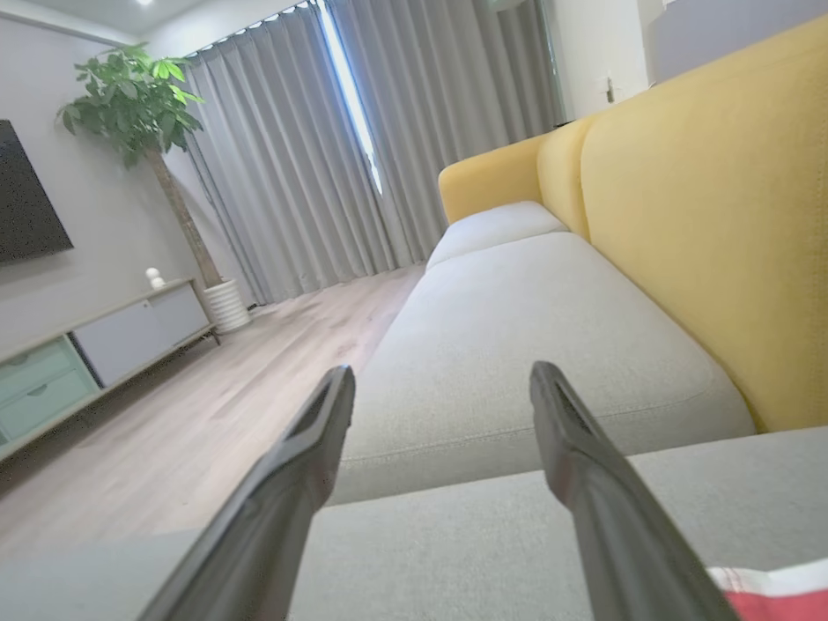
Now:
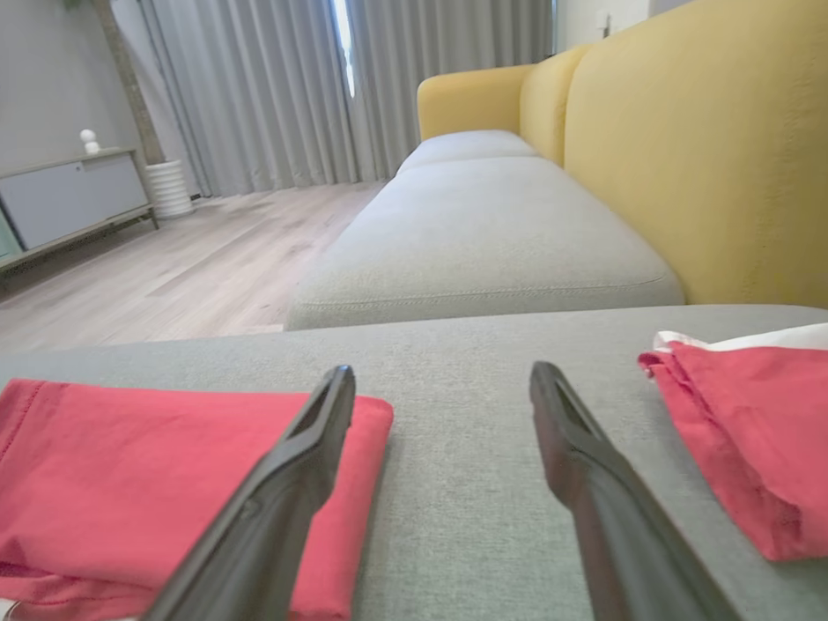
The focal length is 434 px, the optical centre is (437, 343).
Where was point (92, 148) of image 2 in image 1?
[157, 283]
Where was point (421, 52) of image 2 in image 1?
[436, 140]
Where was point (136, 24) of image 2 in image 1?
[186, 167]
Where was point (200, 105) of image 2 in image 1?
[248, 226]
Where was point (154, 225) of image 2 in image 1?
[216, 341]
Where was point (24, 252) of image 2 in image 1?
[102, 390]
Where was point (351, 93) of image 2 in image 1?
[379, 190]
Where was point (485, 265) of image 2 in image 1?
[511, 397]
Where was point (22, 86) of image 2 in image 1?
[94, 242]
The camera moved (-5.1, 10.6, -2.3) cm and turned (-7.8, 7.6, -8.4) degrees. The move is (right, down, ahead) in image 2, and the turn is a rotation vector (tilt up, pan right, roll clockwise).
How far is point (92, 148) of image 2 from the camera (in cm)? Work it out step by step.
Match in image 1: (157, 283)
Lens distortion: too large to triangulate
Depth ≈ 248.3 cm
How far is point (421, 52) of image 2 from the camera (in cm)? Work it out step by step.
Match in image 1: (436, 140)
Lens distortion: small
Corrected for the turn = (436, 140) rotated by (7.8, -7.6, 8.4) degrees = (413, 59)
Shift in x = 413 - 421 = -8 px, too small to triangulate
Depth ≈ 311.1 cm
